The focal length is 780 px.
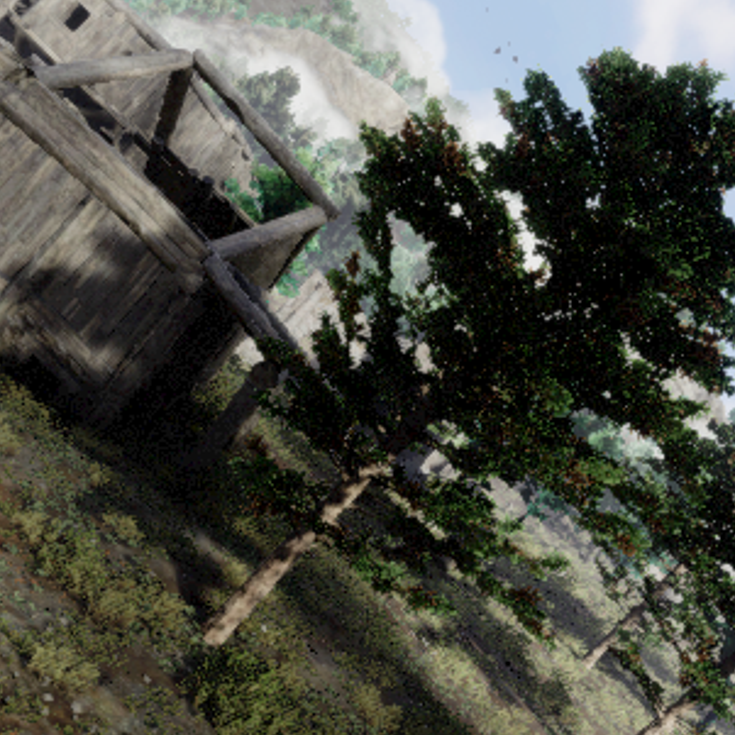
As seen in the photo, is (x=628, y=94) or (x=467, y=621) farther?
(x=467, y=621)

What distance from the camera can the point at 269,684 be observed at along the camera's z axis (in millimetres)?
9880

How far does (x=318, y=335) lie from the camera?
32.8ft

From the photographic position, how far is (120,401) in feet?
50.2

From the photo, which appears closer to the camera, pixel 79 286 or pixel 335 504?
pixel 335 504

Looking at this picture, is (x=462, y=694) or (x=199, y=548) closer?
(x=199, y=548)

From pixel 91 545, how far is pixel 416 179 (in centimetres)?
656

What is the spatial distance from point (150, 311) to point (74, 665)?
326 inches

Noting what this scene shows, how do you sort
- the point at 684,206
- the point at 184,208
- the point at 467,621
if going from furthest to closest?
the point at 184,208 > the point at 467,621 > the point at 684,206

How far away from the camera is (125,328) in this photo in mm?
15380

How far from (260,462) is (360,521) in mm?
13387

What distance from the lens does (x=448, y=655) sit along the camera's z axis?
16.9m

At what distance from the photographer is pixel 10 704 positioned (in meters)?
7.15

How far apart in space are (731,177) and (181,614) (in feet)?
32.2

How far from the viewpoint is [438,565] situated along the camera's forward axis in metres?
24.7

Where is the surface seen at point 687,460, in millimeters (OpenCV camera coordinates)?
(4188, 1238, 9838)

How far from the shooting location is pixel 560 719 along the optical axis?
18.7 m

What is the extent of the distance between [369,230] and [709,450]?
1708cm

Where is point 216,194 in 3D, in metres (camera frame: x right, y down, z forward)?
(-4.06, -4.58, 22.67)

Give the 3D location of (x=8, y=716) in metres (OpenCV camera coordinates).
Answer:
(-3.31, 3.26, 7.13)

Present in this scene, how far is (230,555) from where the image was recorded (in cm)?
1401

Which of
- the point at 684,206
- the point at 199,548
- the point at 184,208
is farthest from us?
the point at 184,208

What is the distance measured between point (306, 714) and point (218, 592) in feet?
8.85
